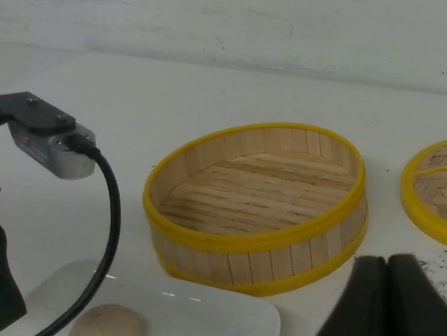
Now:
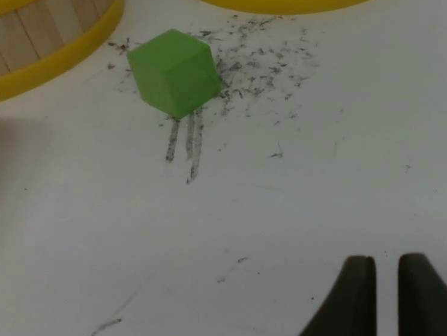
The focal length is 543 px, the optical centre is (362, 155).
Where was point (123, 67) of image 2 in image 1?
hidden
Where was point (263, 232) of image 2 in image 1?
out of view
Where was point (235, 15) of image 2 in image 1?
[446, 250]
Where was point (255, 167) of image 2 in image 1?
out of view
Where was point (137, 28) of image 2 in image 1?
[374, 248]
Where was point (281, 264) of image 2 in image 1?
out of view
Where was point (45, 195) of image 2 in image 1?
out of view
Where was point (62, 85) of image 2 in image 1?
[321, 288]
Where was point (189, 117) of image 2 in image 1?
out of view
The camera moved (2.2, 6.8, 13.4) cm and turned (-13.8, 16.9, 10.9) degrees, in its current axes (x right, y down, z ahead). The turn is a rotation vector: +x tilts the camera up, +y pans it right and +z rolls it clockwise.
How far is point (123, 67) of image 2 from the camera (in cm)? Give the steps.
In image 1: hidden, so can't triangulate
Depth: about 37.4 cm
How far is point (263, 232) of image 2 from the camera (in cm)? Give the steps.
In image 1: out of view, so can't triangulate
Depth: about 27.2 cm
